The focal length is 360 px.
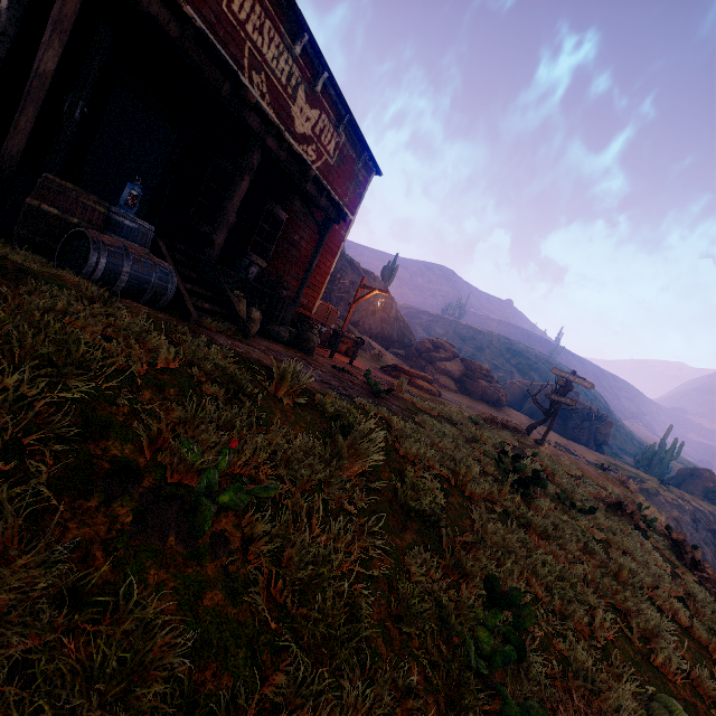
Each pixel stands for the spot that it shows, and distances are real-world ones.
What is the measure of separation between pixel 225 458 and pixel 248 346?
3352 millimetres

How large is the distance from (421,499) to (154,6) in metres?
6.57

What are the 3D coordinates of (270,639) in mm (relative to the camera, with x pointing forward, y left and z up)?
(1437, 352, -1129)

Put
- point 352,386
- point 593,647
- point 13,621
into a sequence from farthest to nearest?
point 352,386, point 593,647, point 13,621

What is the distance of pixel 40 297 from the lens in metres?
2.21

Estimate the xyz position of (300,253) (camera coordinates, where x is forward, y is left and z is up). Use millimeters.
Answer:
(12023, 1935, 3513)

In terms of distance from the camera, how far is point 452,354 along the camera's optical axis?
101 feet

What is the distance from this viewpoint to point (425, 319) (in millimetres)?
68250

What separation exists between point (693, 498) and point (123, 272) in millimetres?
43063

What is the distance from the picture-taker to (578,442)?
36719mm

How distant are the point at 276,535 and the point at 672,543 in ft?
35.4

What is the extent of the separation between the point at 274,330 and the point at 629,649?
7.59 metres

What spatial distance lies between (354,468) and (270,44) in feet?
32.4

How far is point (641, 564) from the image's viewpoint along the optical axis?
5.64 meters

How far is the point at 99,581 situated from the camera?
1225mm

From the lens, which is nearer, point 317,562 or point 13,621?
point 13,621

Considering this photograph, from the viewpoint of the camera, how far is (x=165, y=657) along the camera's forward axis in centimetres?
115

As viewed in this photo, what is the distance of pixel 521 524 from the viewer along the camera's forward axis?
4309 millimetres

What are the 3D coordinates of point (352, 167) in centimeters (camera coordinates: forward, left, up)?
(1261, 18, 672)

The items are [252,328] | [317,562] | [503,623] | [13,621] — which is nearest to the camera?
[13,621]

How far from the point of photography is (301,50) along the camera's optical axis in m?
8.97

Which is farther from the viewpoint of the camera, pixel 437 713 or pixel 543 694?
pixel 543 694

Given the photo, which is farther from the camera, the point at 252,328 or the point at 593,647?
the point at 252,328
